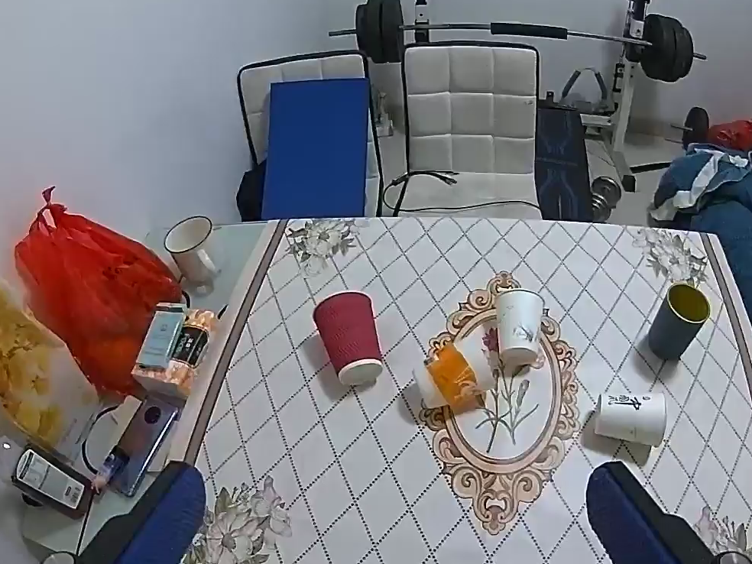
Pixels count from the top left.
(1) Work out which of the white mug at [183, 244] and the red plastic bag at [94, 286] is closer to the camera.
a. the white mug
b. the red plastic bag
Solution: b.
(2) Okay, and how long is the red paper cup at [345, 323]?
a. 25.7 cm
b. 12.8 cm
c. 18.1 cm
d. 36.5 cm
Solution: b.
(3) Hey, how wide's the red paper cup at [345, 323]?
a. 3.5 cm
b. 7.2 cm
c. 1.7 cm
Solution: b.
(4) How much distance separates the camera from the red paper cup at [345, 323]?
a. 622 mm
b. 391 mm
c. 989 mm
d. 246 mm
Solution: a.
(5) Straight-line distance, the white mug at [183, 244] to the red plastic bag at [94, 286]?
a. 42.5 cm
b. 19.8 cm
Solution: b.
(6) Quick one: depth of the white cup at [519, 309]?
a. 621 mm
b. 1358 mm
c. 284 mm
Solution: a.
